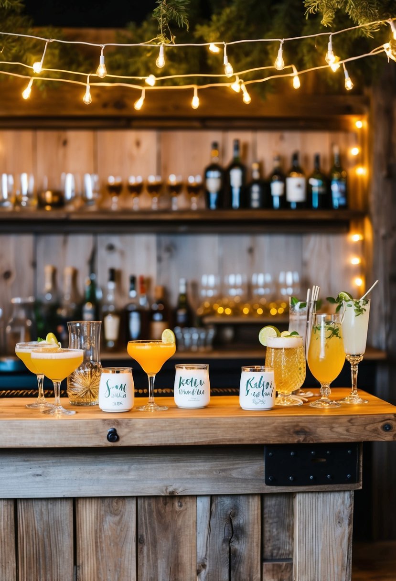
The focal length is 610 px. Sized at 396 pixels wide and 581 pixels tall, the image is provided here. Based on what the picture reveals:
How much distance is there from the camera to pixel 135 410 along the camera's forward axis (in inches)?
59.4

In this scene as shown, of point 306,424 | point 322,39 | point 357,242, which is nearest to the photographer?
point 306,424

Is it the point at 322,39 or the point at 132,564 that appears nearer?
the point at 132,564

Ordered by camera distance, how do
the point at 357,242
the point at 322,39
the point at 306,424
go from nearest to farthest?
1. the point at 306,424
2. the point at 322,39
3. the point at 357,242

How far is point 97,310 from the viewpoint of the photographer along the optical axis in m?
3.13

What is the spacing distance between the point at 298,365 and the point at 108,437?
21.2 inches

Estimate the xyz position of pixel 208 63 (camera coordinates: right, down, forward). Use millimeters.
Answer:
(52, -1075, 2885)

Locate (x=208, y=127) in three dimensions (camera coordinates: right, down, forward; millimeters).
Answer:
(57, -850, 3178)

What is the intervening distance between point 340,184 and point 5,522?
2281 mm

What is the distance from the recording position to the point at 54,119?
3.05m

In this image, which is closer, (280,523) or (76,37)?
(280,523)

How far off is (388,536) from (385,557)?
9.2 inches

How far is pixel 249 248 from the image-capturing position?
3.23 meters

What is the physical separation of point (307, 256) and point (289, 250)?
100mm

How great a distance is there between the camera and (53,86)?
9.21 feet

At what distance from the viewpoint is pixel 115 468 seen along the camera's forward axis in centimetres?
149

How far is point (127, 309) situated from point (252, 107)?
46.7 inches

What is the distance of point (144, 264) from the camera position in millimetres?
3201

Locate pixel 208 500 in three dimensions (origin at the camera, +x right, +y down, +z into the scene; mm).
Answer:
(25, 523, 1514)

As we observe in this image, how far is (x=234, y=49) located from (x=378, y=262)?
1.24 metres

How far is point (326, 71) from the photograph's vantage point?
2.92m

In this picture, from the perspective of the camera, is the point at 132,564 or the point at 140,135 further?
the point at 140,135

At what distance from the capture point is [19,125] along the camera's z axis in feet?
10.2
